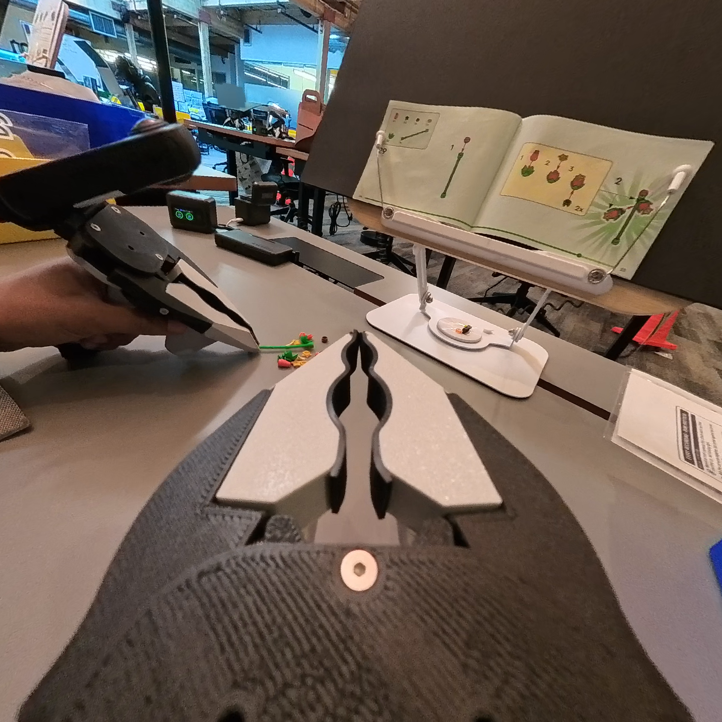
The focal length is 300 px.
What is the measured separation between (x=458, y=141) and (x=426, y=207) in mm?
63

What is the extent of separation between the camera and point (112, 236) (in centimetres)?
20.5

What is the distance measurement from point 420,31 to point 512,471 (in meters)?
0.421

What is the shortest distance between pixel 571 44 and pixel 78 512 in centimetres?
47.9

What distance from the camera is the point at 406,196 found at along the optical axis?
309 millimetres

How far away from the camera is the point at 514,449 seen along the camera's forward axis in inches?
3.00

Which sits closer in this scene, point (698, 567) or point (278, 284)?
point (698, 567)

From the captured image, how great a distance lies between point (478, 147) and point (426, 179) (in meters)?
0.051

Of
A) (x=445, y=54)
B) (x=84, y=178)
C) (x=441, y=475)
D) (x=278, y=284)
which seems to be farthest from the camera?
(x=278, y=284)

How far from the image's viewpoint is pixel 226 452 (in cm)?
7.5

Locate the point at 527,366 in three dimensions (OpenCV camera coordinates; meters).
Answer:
(0.212, 0.006, 0.385)

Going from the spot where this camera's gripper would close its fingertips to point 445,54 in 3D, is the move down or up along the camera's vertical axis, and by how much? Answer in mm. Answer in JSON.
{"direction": "up", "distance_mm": 279}

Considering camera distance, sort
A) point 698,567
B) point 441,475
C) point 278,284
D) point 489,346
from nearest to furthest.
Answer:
point 441,475 → point 698,567 → point 489,346 → point 278,284

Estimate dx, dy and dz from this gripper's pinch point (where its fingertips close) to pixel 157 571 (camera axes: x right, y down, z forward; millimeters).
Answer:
(-36, 51, -100)

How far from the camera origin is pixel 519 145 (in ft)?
0.870

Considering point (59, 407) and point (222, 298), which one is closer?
point (59, 407)

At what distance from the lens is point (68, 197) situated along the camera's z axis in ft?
0.593

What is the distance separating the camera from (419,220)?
0.287 meters

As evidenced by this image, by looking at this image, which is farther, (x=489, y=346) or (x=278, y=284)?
(x=278, y=284)

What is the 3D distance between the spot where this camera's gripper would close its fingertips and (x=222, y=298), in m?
0.192

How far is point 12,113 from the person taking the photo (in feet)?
1.161

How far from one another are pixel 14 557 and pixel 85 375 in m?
0.144

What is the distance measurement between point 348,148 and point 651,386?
0.487 m

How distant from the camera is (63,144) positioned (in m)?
0.405

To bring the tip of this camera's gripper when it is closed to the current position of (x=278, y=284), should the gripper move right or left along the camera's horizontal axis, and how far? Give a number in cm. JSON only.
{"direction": "left", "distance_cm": 12.6}

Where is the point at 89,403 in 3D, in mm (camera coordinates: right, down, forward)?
(-204, 32, 227)

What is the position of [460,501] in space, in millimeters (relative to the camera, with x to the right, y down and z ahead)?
(21, 30, 64)
